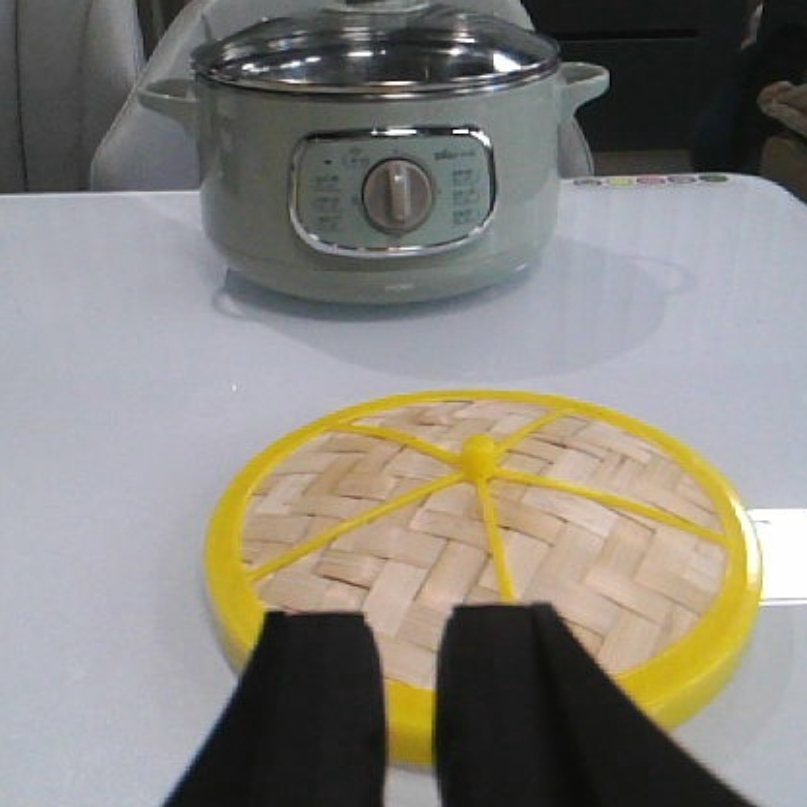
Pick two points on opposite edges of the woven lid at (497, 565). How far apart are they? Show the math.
True size: about 20.9 cm
Opposite edges: (217, 608), (749, 528)
Apparent size = sqrt((749 - 217)^2 + (608 - 528)^2) = 538 px
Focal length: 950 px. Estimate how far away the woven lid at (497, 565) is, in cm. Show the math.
Distance = focal length * true size / apparent size = 950 * 20.9 / 538 = 36.9 cm
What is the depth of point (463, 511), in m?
0.362
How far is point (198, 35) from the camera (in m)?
0.974
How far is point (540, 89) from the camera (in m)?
0.579
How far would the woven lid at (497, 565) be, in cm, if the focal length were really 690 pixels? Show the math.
Distance = focal length * true size / apparent size = 690 * 20.9 / 538 = 26.8 cm
